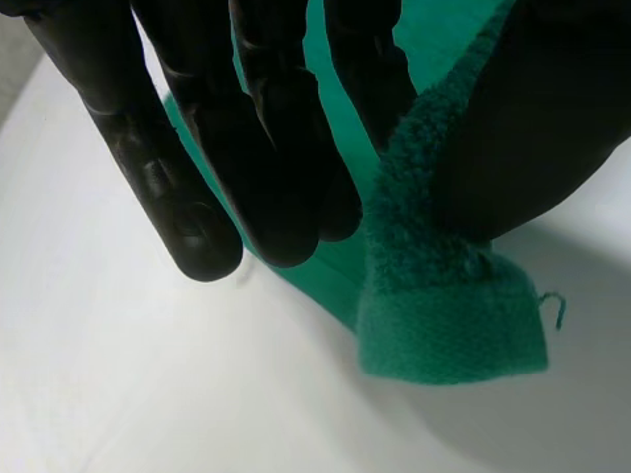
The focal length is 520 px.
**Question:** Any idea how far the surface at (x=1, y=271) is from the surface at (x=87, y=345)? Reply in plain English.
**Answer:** About 219 millimetres, straight-line.

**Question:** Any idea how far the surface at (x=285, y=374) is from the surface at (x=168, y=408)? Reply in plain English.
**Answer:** About 81 millimetres, straight-line.

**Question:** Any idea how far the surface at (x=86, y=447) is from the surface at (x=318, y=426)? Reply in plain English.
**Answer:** About 175 millimetres, straight-line.

